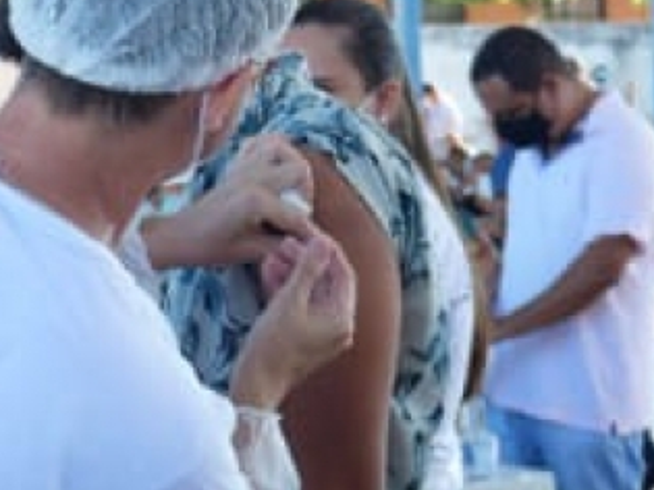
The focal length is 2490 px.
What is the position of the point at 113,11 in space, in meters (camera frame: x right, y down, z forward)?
(-0.17, -0.18, 1.92)

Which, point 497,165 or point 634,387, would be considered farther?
point 497,165

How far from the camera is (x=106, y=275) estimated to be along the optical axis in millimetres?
1879

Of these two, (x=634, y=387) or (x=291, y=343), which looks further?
(x=634, y=387)

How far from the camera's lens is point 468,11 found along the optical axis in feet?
161

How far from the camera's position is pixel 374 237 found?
8.56ft

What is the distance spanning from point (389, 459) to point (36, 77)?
3.06 ft

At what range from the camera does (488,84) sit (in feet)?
22.4

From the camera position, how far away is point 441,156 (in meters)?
13.2

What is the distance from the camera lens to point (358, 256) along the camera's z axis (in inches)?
102

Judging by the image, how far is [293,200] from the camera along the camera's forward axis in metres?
2.48

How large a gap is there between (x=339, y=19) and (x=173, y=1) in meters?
2.10

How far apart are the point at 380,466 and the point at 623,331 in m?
4.04

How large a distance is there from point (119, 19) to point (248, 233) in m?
0.53

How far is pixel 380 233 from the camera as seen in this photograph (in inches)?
103

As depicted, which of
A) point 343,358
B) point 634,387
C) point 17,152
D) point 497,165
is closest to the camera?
point 17,152

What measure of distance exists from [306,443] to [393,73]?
166 cm

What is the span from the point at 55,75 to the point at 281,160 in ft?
1.82

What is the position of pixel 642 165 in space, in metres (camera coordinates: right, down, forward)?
(0.83, -0.21, 6.63)

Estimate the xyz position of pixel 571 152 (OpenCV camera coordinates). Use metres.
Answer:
(0.66, -0.25, 6.73)

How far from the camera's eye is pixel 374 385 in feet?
8.31

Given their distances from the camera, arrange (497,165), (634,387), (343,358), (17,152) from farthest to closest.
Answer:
(497,165)
(634,387)
(343,358)
(17,152)

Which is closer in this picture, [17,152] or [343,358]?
[17,152]
